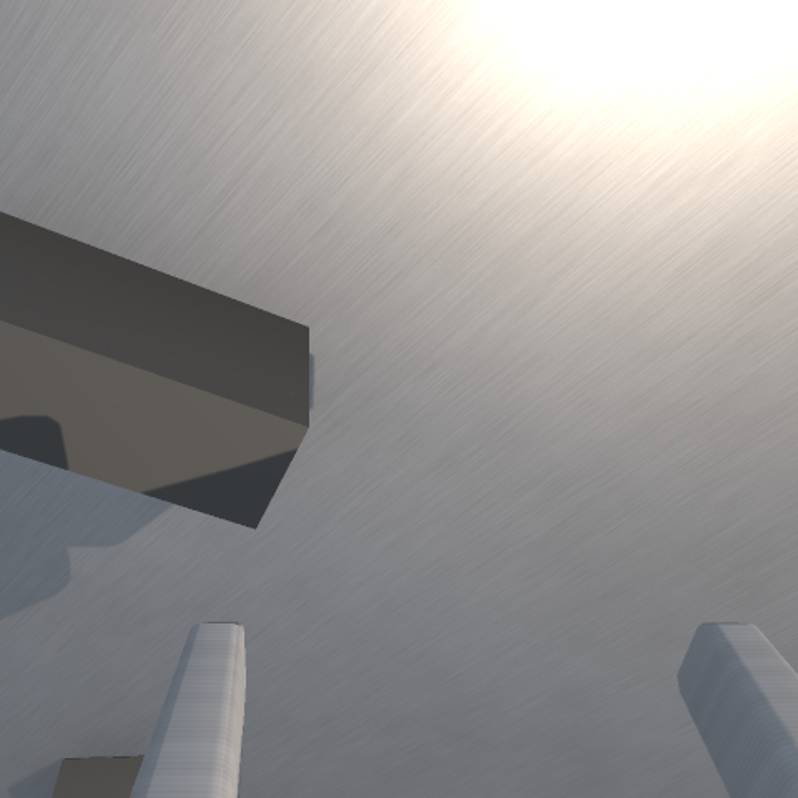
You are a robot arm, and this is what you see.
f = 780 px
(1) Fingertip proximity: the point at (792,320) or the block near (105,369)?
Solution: the block near (105,369)
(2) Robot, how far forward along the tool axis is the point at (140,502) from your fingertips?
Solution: 11.3cm
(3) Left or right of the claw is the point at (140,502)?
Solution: left
